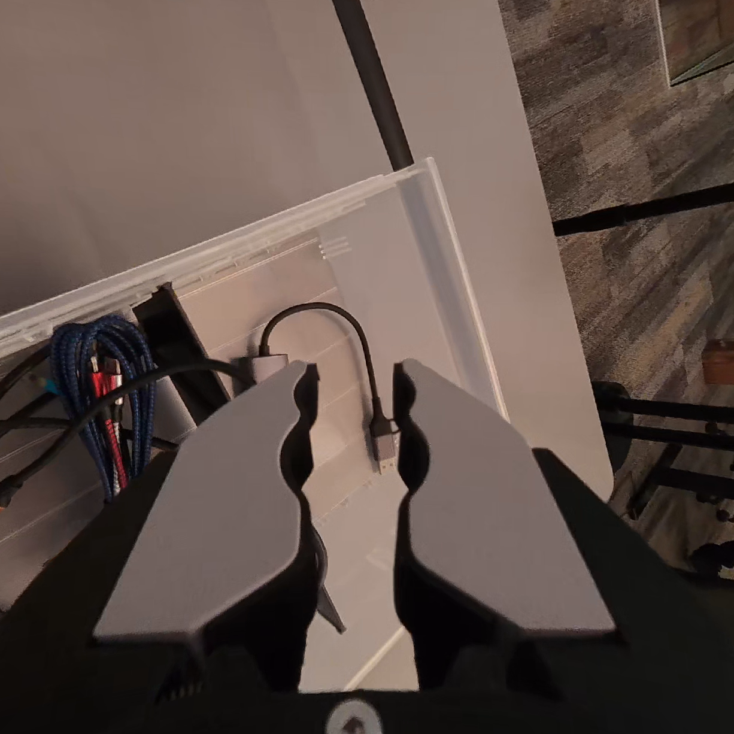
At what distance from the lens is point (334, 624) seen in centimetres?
25.4

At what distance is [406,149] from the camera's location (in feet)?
1.222

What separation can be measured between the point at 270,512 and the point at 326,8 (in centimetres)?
35.4

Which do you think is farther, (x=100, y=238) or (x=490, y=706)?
(x=100, y=238)

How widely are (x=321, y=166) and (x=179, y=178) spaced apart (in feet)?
0.315

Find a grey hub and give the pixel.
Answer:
(263,367)

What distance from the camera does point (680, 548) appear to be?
2.573 meters

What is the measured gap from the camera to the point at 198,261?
0.193 meters

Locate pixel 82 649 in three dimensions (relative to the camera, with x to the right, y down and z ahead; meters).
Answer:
(-0.036, 0.036, 0.059)

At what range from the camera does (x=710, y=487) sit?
2.095 meters

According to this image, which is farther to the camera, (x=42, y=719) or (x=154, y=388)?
(x=154, y=388)

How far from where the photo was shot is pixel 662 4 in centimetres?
217.1

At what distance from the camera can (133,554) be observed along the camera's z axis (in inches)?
2.84

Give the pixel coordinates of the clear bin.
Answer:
[415,218]

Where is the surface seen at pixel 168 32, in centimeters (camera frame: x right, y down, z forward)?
(-10.6, -17.8, 26.7)

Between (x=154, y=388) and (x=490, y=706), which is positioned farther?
(x=154, y=388)

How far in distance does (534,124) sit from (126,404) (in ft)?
5.758

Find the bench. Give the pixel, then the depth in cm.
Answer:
[502,168], 44.1 cm

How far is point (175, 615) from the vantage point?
6.3cm

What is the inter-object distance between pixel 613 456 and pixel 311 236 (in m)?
1.935
